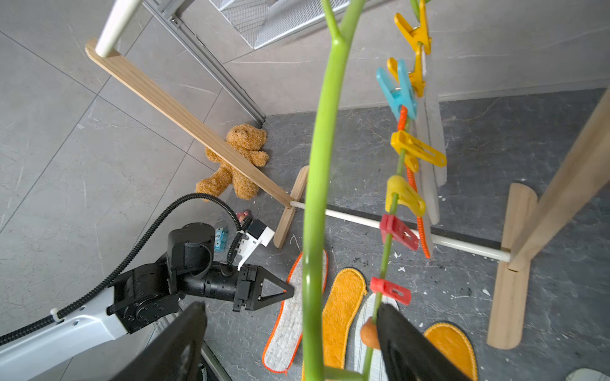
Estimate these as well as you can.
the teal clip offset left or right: right: 9.1 centimetres
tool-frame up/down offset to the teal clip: up: 7.3 centimetres
